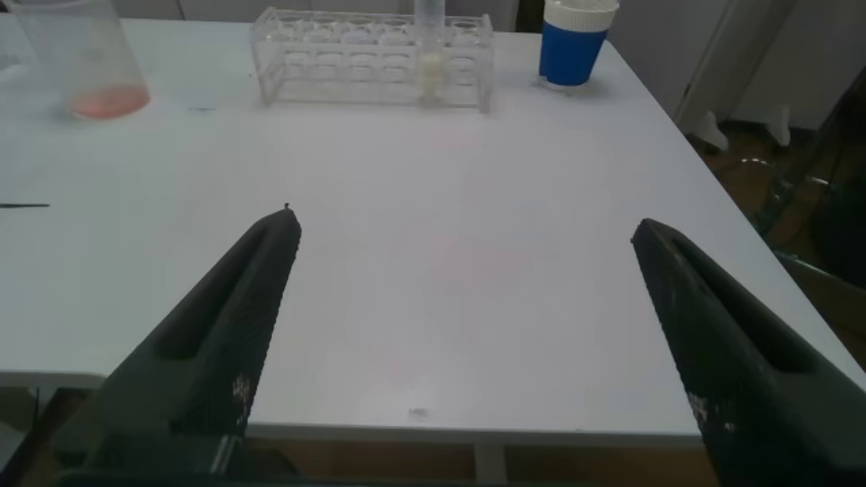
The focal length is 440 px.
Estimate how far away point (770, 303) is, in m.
0.292
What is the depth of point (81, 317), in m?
0.268
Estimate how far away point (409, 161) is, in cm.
39.7
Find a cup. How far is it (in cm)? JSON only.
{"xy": [578, 19], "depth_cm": 44.7}
